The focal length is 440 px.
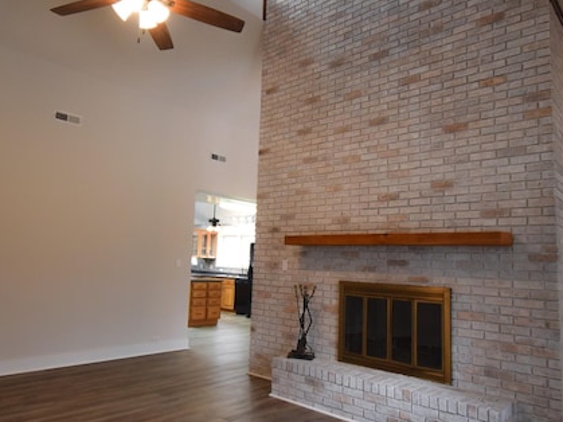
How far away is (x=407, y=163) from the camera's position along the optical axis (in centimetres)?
387

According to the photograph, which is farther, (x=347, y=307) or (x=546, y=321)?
(x=347, y=307)

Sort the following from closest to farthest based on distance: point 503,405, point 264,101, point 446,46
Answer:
point 503,405 → point 446,46 → point 264,101

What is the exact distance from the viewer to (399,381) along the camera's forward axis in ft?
11.4

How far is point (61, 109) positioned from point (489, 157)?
461cm

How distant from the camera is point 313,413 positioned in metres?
3.64

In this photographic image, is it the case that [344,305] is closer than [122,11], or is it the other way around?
[122,11]

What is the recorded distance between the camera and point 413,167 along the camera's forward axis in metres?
3.83

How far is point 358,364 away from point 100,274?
3312 mm

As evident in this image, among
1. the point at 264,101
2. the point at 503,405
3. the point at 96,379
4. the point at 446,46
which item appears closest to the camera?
the point at 503,405

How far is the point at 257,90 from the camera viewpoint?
21.8ft

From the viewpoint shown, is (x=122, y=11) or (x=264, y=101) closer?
(x=122, y=11)

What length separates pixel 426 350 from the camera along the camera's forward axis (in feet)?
11.9

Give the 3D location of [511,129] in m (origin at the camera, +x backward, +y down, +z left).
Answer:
(-3.33, -0.62, -1.75)

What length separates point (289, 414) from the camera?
360 cm

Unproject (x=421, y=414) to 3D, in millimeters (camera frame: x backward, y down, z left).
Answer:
(-3144, 1464, -1005)

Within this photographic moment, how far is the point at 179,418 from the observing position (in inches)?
136

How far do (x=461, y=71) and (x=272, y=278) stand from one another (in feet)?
9.02

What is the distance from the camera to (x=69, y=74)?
204 inches

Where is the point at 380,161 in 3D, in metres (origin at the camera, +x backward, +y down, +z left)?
(-4.06, -0.46, -0.92)

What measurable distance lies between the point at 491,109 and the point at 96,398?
4144 mm

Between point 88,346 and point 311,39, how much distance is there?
444 centimetres

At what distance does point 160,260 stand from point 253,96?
283cm
